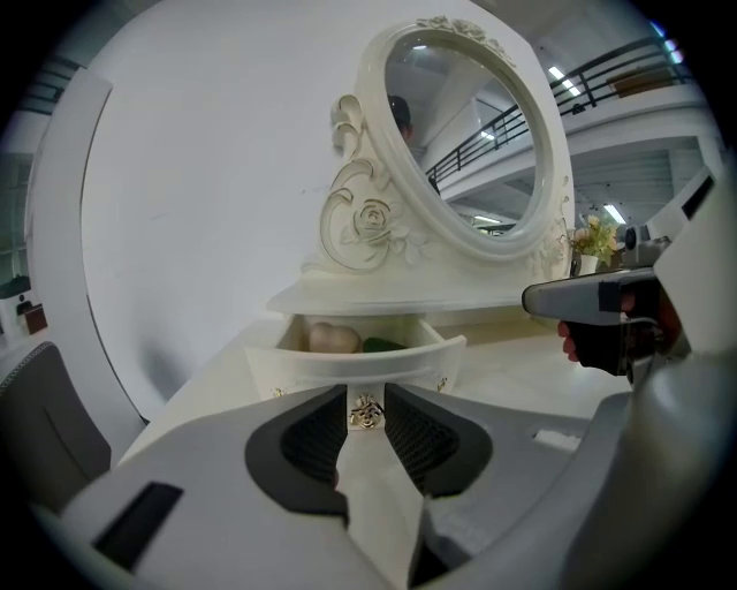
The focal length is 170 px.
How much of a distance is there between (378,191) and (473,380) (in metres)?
0.307

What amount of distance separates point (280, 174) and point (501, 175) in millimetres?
3248

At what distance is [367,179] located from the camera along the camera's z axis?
0.802 ft

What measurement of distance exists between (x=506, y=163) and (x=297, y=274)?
11.300ft

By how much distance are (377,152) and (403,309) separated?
0.249 meters

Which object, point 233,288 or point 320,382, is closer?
point 320,382

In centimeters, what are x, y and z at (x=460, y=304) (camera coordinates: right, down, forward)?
(10.5, 0.9, 18.6)

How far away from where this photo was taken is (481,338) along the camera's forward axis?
281mm

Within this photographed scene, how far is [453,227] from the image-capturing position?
26.8cm

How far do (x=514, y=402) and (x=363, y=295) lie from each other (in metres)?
0.219

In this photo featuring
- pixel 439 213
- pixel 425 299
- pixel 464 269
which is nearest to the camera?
pixel 425 299

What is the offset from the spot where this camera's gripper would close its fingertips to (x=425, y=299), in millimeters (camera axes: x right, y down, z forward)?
(52, -51, 69)

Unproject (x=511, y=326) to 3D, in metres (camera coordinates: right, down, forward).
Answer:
(0.318, 0.066, 0.320)

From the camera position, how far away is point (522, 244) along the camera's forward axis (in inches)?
11.78

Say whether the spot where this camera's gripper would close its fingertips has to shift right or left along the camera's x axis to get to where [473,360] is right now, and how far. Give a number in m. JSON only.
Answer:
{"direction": "right", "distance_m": 0.148}

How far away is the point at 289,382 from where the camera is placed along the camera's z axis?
0.352 feet

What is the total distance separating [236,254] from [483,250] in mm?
461

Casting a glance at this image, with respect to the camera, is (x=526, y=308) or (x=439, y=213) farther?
(x=439, y=213)

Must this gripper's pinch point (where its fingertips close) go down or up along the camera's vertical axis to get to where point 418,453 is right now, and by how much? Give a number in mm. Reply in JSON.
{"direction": "down", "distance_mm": 23}

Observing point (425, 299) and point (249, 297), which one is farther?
point (249, 297)

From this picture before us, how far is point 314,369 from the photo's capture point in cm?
10.3

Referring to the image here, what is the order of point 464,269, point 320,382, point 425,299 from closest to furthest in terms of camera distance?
point 320,382
point 425,299
point 464,269

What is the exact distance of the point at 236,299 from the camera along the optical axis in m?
0.298

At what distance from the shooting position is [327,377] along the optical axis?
10.5cm

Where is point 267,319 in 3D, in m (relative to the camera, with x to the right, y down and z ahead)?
(-0.199, 0.045, 0.315)

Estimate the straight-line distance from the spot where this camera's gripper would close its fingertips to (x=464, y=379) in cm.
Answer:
15.0

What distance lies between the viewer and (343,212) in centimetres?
25.2
